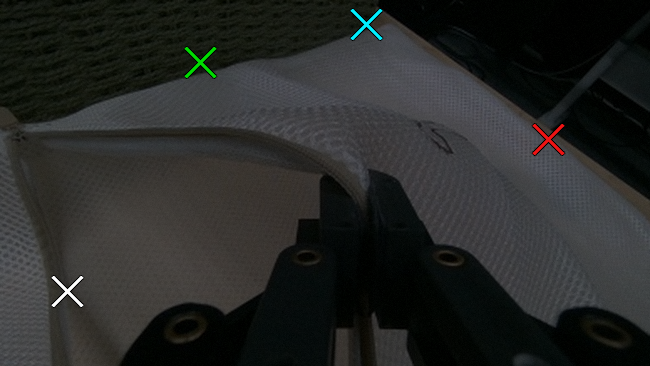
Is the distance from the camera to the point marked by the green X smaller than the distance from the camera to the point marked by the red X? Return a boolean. true
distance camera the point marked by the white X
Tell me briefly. About 21 cm from the camera.
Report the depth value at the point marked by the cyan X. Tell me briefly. 41 cm from the camera.
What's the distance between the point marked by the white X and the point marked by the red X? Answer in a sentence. The distance is about 41 cm.
